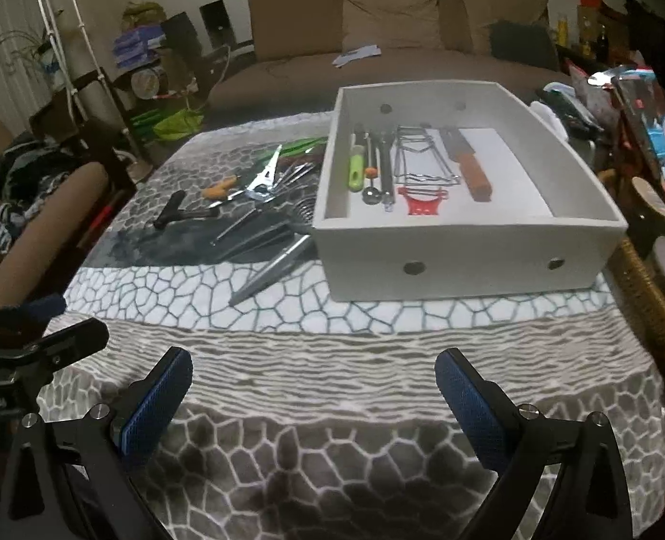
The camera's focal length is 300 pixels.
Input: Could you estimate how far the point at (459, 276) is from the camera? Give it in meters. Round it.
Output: approximately 0.25 m
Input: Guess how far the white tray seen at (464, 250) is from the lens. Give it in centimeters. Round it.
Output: approximately 23 cm
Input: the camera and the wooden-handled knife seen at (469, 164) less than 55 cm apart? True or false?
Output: true
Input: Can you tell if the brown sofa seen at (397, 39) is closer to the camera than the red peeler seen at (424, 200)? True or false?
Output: false
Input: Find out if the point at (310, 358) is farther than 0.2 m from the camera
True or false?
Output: true
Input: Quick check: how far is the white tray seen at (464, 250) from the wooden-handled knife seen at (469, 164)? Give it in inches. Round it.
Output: approximately 9 in
